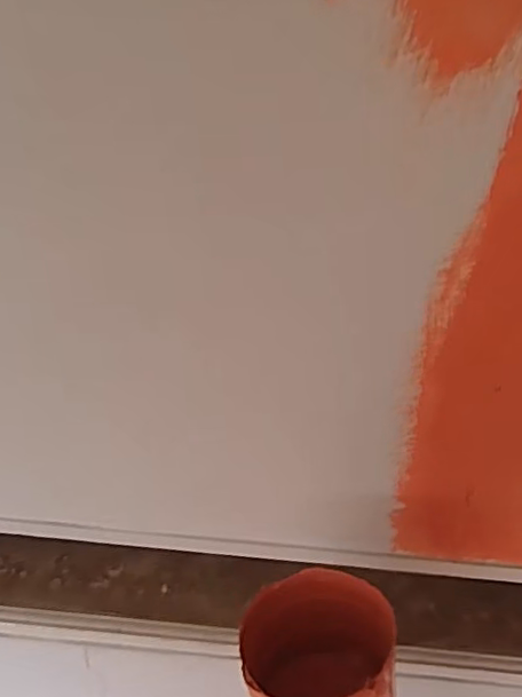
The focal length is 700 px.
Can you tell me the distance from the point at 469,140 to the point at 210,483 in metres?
0.401

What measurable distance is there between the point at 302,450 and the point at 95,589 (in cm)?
22.9

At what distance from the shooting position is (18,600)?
623mm

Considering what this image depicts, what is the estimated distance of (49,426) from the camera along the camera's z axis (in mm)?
601

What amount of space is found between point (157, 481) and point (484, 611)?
317mm

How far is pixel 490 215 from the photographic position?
342 millimetres

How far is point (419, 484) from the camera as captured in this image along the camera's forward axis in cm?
43.4

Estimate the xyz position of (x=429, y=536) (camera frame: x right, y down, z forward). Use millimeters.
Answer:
(117, 130, 460)

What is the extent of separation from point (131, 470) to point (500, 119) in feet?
1.390

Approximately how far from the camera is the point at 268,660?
331 millimetres

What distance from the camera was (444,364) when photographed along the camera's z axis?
1.273 feet

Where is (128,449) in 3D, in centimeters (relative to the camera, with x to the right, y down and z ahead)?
(-11.3, 9.3, 62.1)

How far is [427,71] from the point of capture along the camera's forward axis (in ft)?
1.049

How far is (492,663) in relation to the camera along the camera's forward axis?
52.6 centimetres

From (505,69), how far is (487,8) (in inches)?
0.89

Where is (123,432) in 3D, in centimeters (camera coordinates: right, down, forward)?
(-11.7, 7.8, 62.0)

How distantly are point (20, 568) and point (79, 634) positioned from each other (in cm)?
8.9

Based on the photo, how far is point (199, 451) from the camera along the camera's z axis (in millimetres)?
641

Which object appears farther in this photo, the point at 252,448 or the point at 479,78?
the point at 252,448

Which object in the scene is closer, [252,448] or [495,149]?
[495,149]
